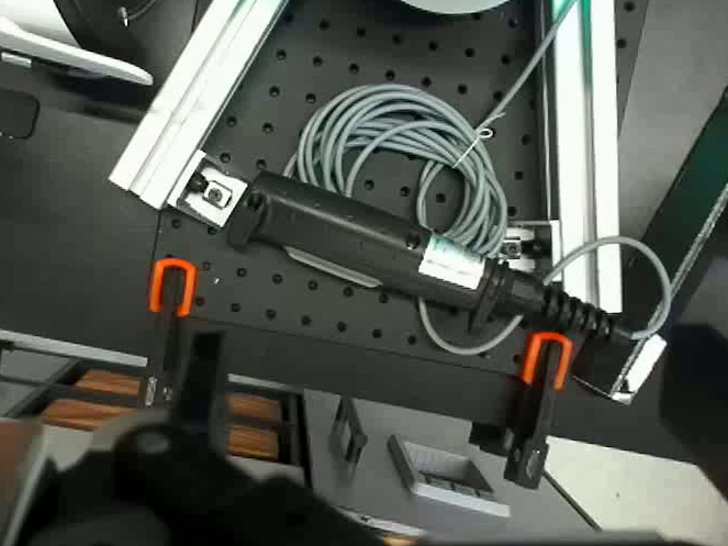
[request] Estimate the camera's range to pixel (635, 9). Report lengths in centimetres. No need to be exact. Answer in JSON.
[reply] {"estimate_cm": 60}
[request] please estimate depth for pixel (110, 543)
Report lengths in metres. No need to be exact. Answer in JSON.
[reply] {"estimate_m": 0.11}
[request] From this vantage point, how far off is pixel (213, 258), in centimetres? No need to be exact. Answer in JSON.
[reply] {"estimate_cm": 58}
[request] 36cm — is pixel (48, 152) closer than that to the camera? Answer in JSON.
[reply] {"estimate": false}
